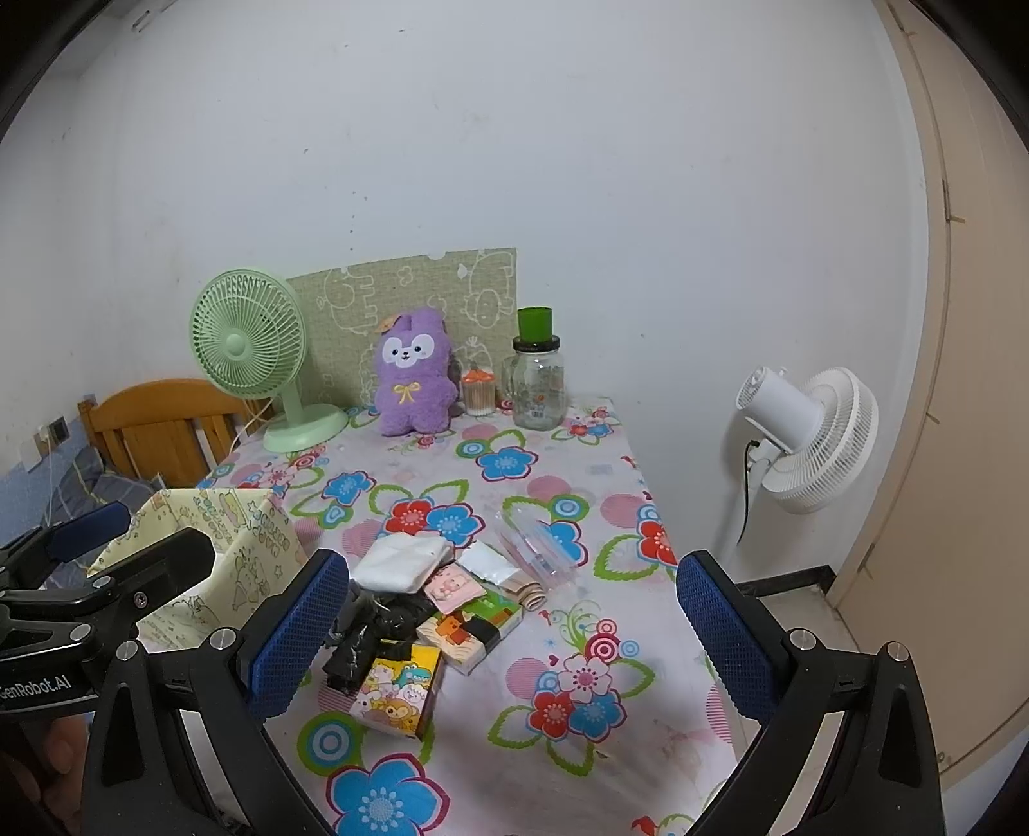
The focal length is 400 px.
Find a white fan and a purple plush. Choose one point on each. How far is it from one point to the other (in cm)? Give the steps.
White fan: at (820, 427), depth ≈ 53.1 cm
Purple plush: at (416, 393), depth ≈ 61.5 cm
Difference across the image ≈ 68.5 cm
Depth difference = 61.5 − 53.1 = 8.4 cm
Distance = √(difference across the image² + depth difference²) = √(68.5² + 8.4²) = 69.0 cm
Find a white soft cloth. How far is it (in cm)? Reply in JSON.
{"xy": [402, 561], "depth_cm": 32.8}
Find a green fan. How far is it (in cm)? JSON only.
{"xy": [248, 335], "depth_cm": 47.4}
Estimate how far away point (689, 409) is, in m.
0.75
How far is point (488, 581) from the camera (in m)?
0.34
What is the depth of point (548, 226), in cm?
60.9
